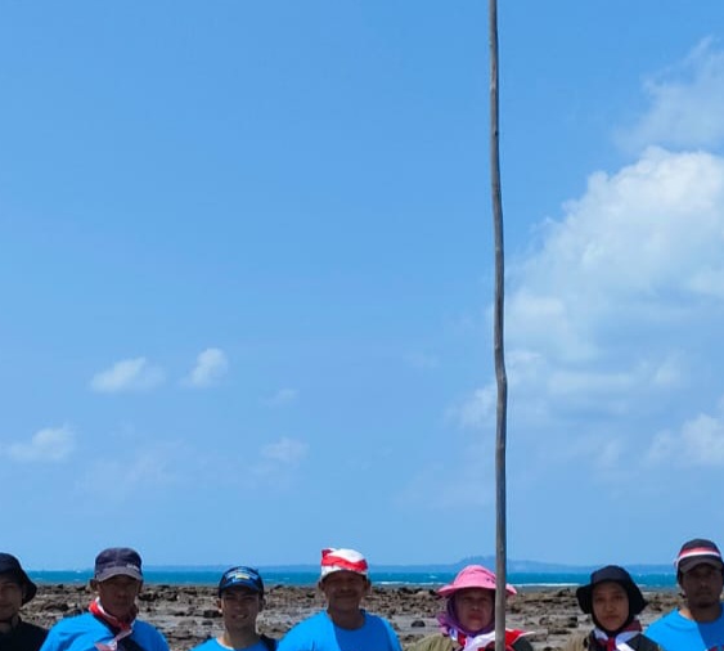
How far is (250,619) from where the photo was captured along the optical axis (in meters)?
6.11

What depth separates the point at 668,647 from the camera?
19.7ft

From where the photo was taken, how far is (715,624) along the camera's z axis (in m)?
5.88

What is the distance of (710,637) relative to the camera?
5871 mm

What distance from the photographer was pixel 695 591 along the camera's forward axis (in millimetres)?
5758

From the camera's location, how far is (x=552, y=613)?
3560 centimetres

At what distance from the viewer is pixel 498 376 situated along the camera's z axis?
17.6ft

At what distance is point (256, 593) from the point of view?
19.6 feet

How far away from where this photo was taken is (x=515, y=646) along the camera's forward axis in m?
5.89
